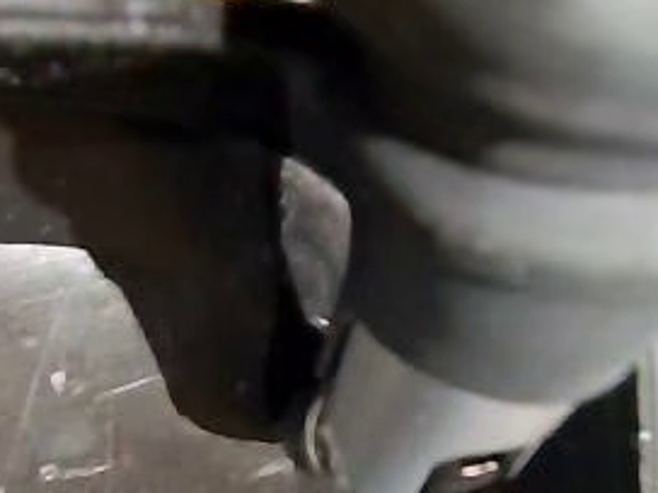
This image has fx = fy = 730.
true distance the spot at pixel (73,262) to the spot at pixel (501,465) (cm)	6
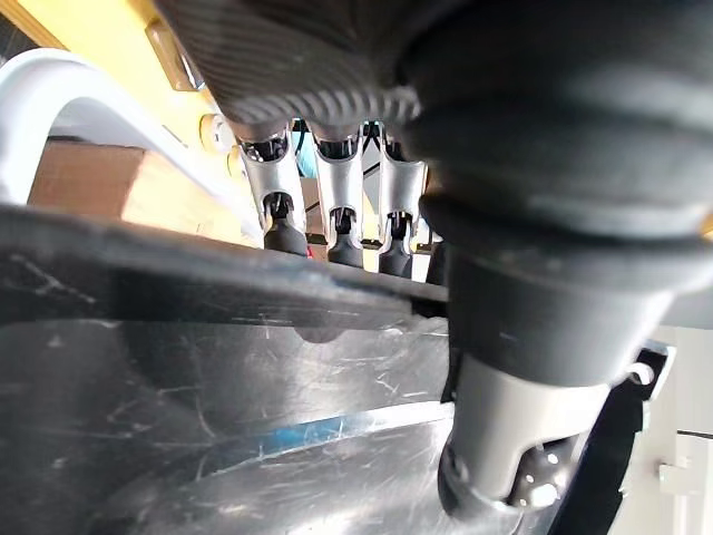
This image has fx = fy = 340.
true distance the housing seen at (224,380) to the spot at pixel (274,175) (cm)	8
